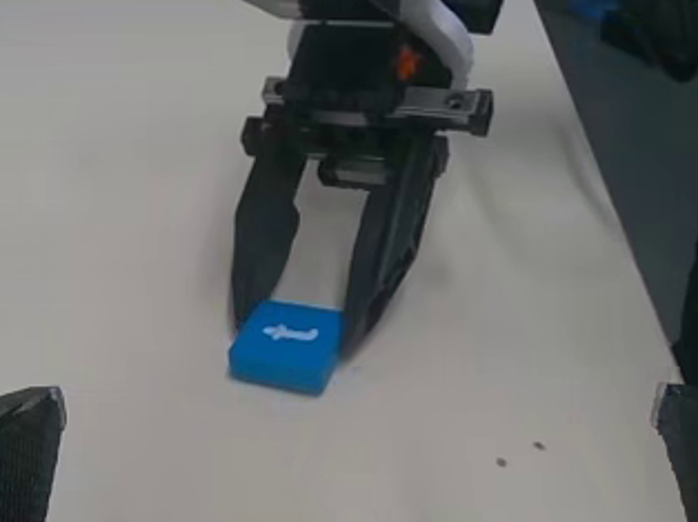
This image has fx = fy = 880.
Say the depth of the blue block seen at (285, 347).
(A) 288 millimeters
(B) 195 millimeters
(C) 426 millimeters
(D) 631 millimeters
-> A
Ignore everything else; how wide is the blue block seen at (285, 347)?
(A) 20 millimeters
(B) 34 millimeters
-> B
